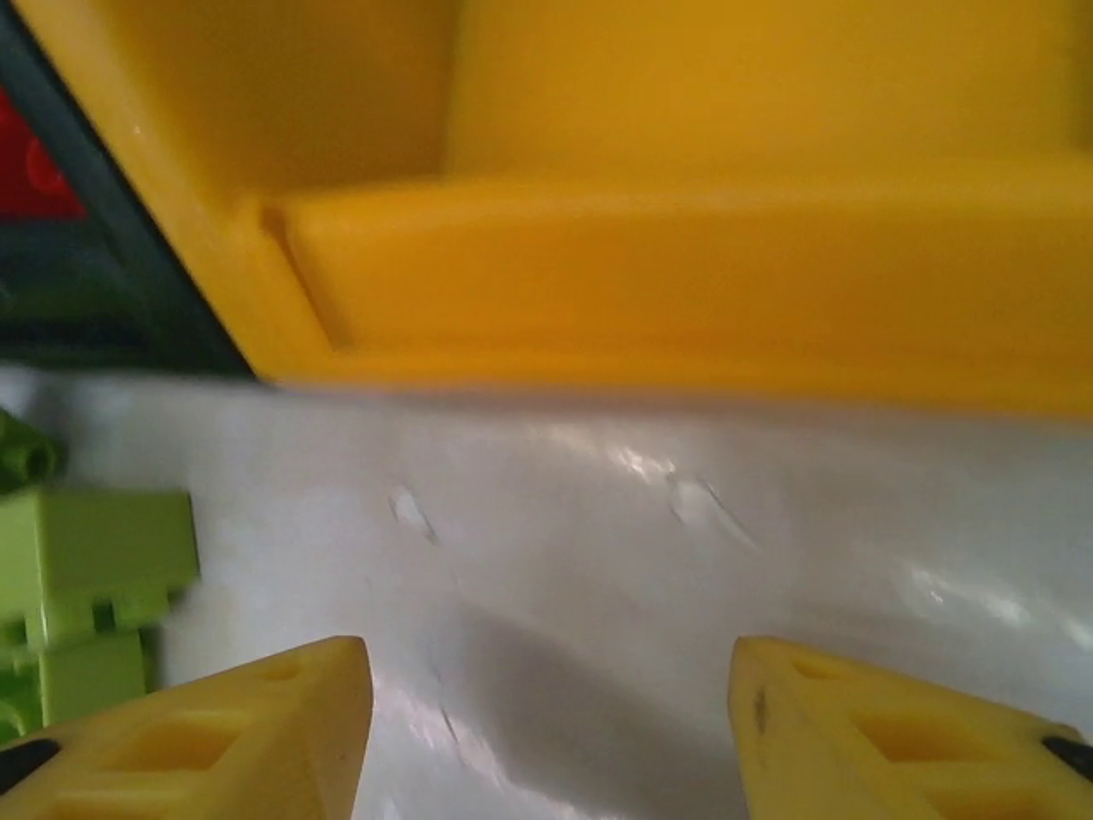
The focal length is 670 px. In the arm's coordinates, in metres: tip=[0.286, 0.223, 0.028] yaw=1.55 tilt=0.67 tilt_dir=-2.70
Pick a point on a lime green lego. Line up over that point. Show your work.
Lime green lego: at (62, 684)
Where the gripper would land: (587, 646)
Error right in the image ≈ -0.090 m
Error up in the image ≈ -0.008 m
Image right, in the arm's axes = (cos(yaw), sin(yaw)) = (cos(1.55), sin(1.55)) = (0.021, 1.000)
Image up, in the arm's axes = (-sin(yaw), cos(yaw)) = (-1.000, 0.021)
Move = error right × image right + error up × image up = -0.090 × (0.021, 1.000) + (-0.008) × (-1.000, 0.021) = (0.006, -0.090) m
New position = tip + move = (0.286, 0.223) + (0.006, -0.090) = (0.292, 0.133) m
Distance to move = √(0.006² + (-0.090)²) = 0.090 m
Lined up already (within 0.02 m)? 0.090 ≥ 0.02, so no
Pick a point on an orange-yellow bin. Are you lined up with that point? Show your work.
Orange-yellow bin: at (803, 197)
Where the gripper would land: (587, 646)
Error right in the image ≈ 0.035 m
Error up in the image ≈ 0.051 m
Image right, in the arm's axes = (cos(yaw), sin(yaw)) = (cos(1.55), sin(1.55)) = (0.021, 1.000)
Image up, in the arm's axes = (-sin(yaw), cos(yaw)) = (-1.000, 0.021)
Move = error right × image right + error up × image up = 0.035 × (0.021, 1.000) + 0.051 × (-1.000, 0.021) = (-0.050, 0.036) m
New position = tip + move = (0.286, 0.223) + (-0.050, 0.036) = (0.236, 0.259) m
Distance to move = √((-0.050)² + 0.036²) = 0.062 m
Lined up (within 0.02 m)? 0.062 ≥ 0.02, so no
